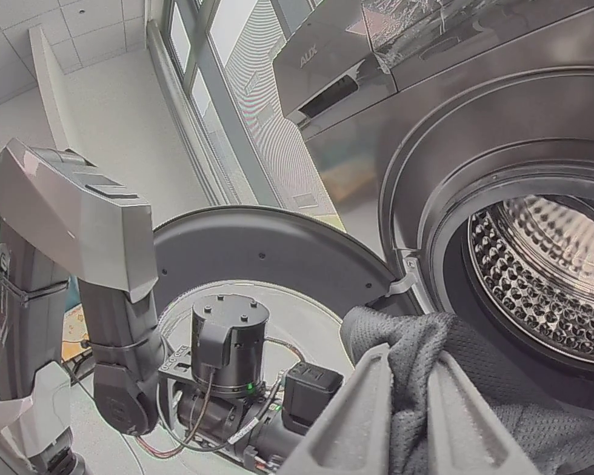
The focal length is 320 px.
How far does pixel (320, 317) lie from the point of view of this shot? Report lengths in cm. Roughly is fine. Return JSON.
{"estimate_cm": 39}
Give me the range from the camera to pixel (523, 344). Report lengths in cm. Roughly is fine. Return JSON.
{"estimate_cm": 35}
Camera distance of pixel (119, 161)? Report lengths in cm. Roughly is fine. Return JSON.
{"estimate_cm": 369}
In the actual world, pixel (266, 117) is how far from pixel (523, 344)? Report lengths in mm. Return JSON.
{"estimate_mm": 2173}
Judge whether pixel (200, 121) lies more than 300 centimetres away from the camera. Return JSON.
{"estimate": true}
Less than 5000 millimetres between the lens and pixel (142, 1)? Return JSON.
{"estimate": true}
